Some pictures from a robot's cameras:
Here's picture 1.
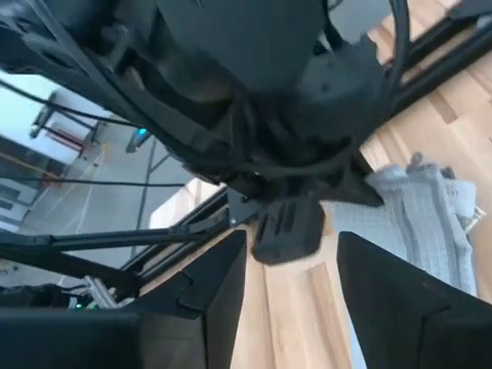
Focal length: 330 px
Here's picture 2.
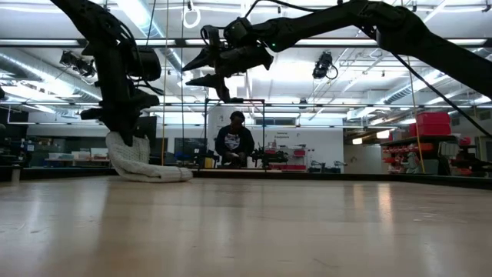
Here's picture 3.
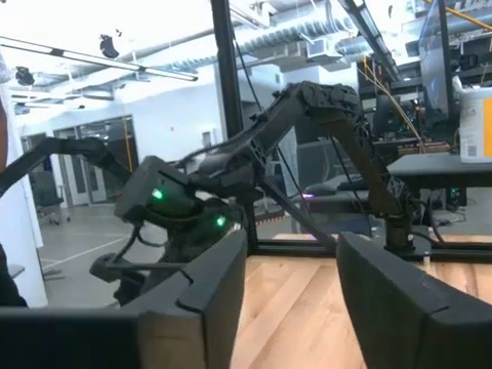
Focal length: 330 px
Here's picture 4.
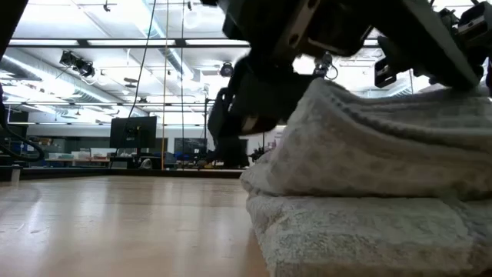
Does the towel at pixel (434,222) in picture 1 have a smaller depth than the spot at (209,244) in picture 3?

yes

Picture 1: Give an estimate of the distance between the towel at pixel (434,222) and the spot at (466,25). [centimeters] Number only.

24.3

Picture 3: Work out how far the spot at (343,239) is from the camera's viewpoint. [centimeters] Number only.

9.9

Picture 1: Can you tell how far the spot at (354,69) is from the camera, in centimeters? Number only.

18.5

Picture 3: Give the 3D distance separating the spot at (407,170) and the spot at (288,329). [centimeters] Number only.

72.7

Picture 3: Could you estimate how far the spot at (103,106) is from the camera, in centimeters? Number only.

510.0

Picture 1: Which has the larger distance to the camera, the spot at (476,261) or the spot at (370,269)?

spot at (476,261)

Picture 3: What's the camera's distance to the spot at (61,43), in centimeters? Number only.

399.4

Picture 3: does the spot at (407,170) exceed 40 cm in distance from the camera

yes

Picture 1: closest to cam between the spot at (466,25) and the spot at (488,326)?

spot at (488,326)

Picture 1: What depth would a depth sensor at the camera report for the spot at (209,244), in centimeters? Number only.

57.1

